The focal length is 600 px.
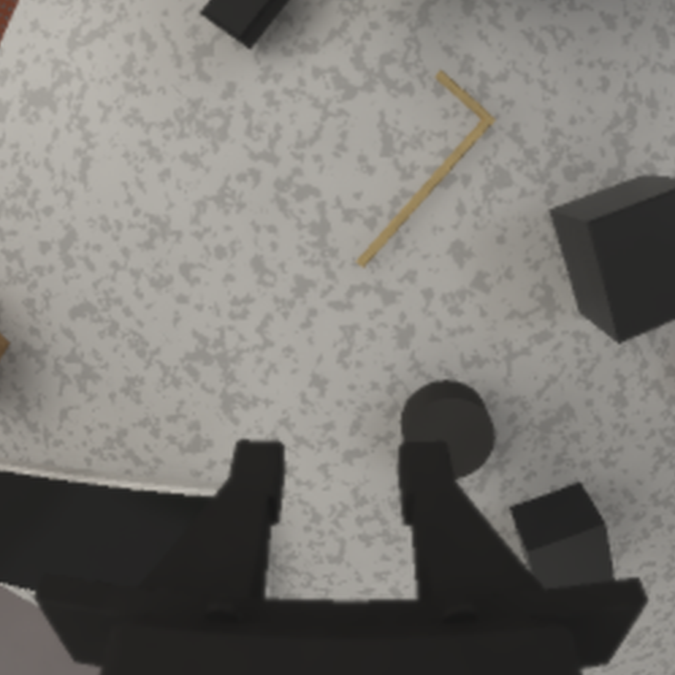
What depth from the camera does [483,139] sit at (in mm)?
179

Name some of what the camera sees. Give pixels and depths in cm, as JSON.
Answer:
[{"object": "cube", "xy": [638, 253], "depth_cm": 15.1}, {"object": "block", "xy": [565, 538], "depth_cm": 18.9}, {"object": "cap", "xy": [451, 421], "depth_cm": 19.1}, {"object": "hex key", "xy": [440, 172], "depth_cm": 18.0}]

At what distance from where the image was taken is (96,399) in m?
0.214

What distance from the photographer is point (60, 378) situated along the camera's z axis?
0.696ft

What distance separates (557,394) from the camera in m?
0.204

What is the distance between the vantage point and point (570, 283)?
19.1cm

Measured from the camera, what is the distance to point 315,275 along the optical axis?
19.5cm

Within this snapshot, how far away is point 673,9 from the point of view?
0.160 meters

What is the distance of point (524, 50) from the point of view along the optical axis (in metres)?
0.169

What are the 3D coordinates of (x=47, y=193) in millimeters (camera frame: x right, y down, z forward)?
(-104, -49, 191)
